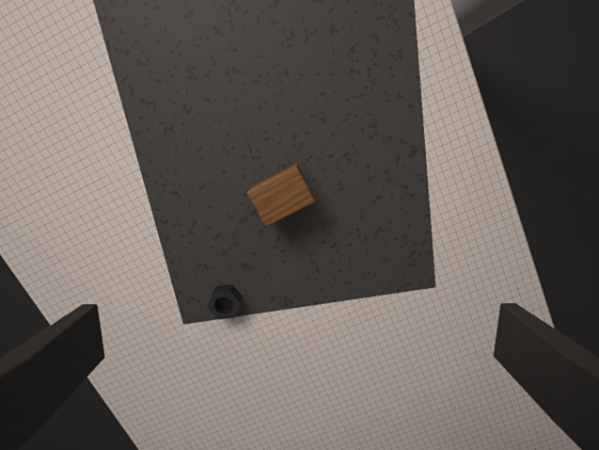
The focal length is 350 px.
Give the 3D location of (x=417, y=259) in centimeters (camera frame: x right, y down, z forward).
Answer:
(12.9, 3.7, 38.1)

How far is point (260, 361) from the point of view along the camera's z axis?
16.38 inches

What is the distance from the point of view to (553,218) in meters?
1.127

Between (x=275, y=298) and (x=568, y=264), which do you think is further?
(x=568, y=264)

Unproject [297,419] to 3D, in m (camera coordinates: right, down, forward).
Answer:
(-0.002, 0.241, 0.436)

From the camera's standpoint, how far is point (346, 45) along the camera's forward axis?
329mm

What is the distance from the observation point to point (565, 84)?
1025mm

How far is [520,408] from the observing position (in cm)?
42.8

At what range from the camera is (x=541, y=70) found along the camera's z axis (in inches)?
40.02

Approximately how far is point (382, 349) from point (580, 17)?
115.2 cm

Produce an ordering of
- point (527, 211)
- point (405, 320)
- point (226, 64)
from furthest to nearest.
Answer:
point (527, 211) > point (405, 320) > point (226, 64)

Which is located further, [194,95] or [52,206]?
[52,206]

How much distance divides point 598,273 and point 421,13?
127.8 cm

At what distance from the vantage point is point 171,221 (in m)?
0.374

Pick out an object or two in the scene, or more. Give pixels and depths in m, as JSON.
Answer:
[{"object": "nut", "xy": [222, 309], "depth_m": 0.390}, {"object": "block", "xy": [281, 195], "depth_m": 0.328}]

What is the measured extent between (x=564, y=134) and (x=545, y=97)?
129 millimetres

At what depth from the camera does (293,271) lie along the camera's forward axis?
0.386m

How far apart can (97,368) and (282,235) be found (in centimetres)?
27.9
